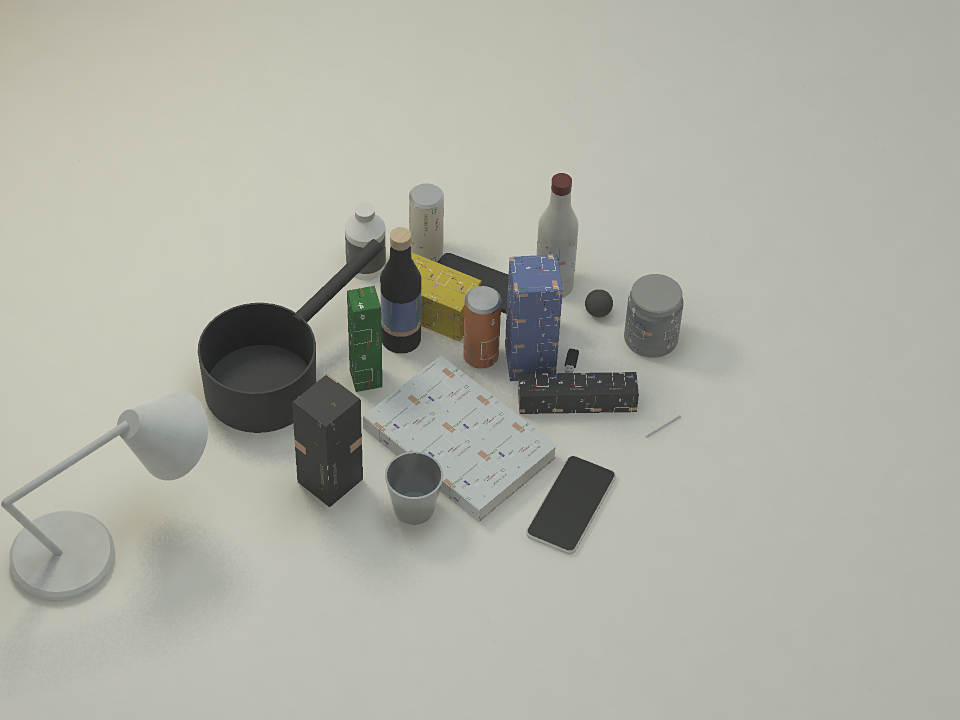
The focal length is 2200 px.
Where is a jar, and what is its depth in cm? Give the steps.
Pixel: (653, 316)
Opposite edges: (648, 356), (659, 274)
Apparent size = √((659 − 648)² + (356 − 274)²) = 83 px
Real size ≈ 12.5 cm
Depth = focal length × real size ÷ apparent size = 2200 × 12.5 ÷ 83 = 331.3 cm
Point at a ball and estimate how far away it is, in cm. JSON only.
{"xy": [599, 303], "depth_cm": 331.7}
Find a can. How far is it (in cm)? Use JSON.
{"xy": [426, 221], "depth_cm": 332.6}
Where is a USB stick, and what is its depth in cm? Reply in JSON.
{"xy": [571, 360], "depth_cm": 328.5}
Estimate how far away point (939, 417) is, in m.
3.244
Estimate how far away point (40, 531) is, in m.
2.975
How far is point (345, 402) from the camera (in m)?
2.998
